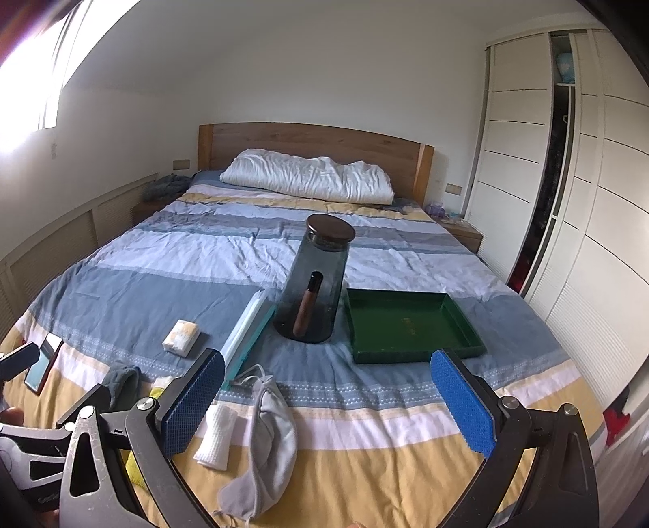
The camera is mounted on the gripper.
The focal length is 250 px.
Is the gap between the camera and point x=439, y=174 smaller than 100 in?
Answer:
yes
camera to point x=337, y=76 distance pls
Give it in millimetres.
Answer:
Estimated at 1422 mm.
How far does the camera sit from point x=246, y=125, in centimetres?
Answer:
I'd estimate 151.3 cm.
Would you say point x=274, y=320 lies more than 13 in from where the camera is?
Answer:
yes
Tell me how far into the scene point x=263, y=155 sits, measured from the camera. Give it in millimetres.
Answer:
Estimated at 1437 mm.
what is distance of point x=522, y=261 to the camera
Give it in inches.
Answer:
I'd say 56.3 in.
